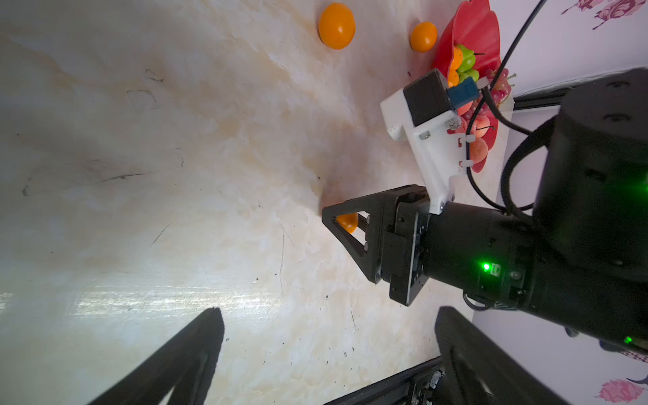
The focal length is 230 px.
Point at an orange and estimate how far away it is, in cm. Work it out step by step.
Position in the image: (336, 20)
Edges: (318, 26), (355, 26)
Apparent size = 355 - 318 = 37 px
True size: about 3.2 cm
Distance from the camera = focal length * true size / apparent size = 230 * 3.2 / 37 = 19.9 cm
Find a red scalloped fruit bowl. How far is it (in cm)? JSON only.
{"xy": [473, 26], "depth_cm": 36.7}
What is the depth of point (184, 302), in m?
0.161
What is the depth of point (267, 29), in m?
0.180
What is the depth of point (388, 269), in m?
0.152
